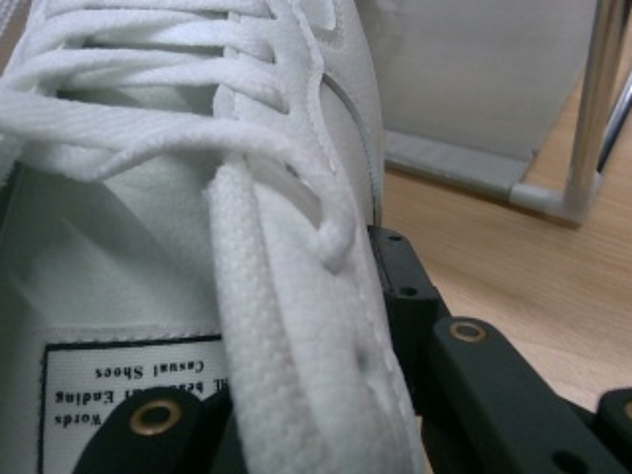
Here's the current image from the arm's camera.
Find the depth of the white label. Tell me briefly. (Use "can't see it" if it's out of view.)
Roughly 8.5 centimeters from the viewpoint.
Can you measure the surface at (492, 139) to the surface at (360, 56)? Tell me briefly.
It comes to 15.2 centimeters.
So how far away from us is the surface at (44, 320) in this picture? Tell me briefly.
The surface at (44, 320) sits about 8.8 centimeters away.
